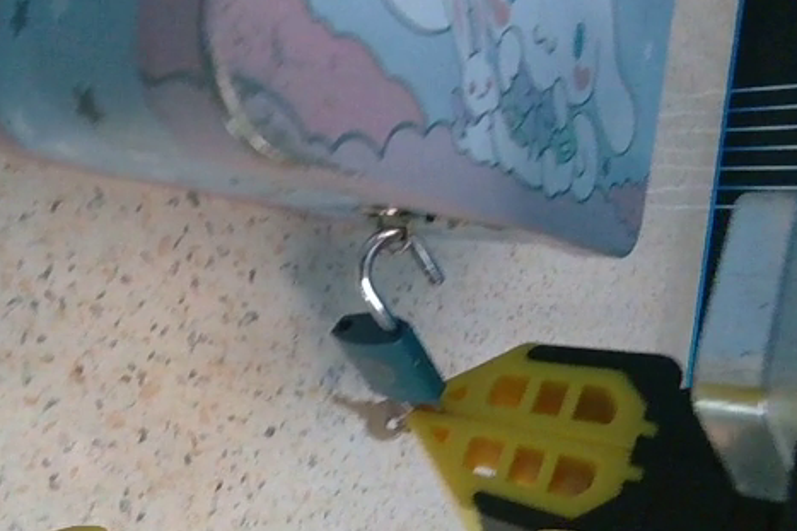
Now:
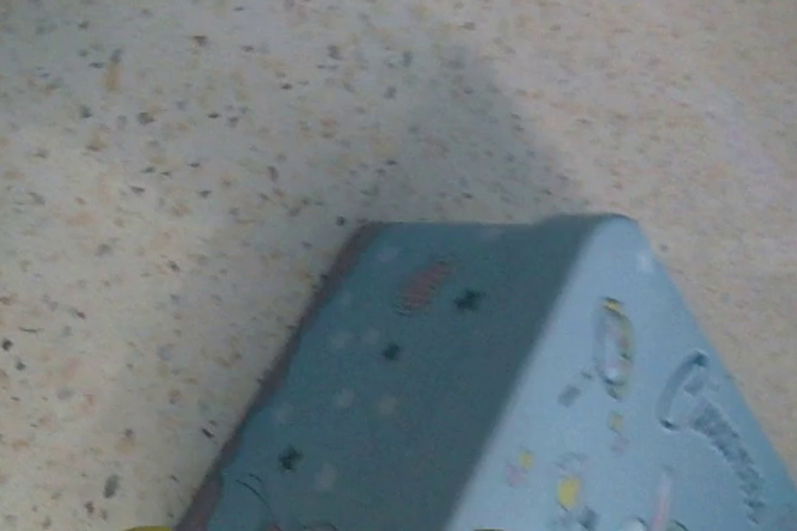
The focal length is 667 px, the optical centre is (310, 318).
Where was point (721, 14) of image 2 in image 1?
out of view
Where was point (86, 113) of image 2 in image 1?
out of view
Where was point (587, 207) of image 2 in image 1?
out of view
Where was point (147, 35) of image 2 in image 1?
out of view
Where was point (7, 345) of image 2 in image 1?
out of view
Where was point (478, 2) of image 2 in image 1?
out of view
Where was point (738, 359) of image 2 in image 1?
out of view
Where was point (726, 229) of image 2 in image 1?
out of view
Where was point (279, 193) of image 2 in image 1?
out of view
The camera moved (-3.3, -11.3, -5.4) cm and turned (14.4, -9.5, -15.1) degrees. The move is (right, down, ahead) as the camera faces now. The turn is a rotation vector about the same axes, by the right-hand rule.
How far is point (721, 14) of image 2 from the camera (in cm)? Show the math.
Same point in image 1: out of view, so can't triangulate
Depth ≈ 29.9 cm
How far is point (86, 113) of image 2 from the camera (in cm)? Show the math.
Same point in image 1: out of view, so can't triangulate
Depth ≈ 14.2 cm
